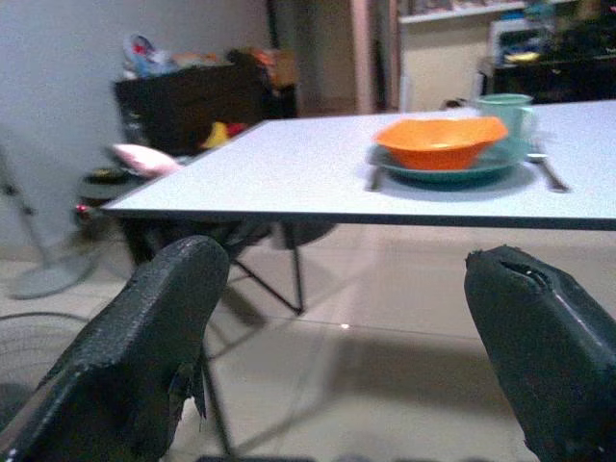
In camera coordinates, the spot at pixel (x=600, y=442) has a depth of 0.061 meters.
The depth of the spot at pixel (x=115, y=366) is 0.058 meters.
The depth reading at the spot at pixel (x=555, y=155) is 0.598 meters.
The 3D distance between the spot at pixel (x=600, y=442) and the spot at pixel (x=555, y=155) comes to 0.646 meters.
